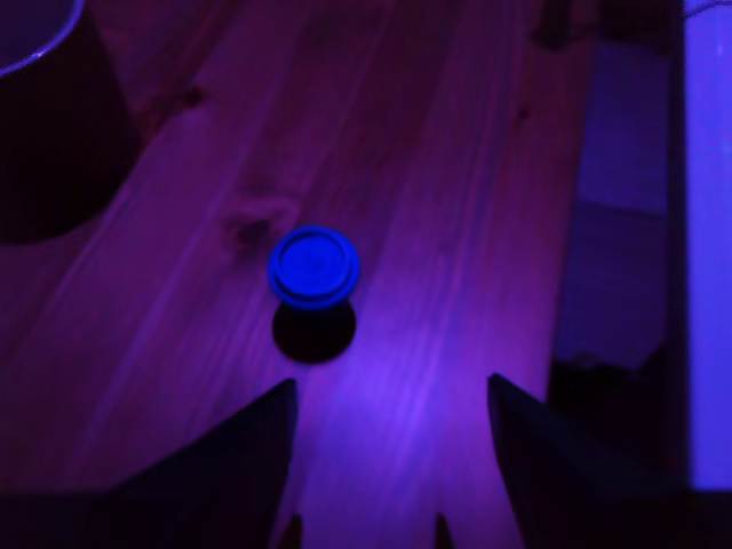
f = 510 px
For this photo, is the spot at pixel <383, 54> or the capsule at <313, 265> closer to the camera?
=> The capsule at <313, 265>.
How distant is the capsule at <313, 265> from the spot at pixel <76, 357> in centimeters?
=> Approx. 11 cm.
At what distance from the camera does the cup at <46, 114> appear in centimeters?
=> Approx. 21 cm.
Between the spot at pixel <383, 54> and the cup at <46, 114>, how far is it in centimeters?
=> Approx. 19 cm.
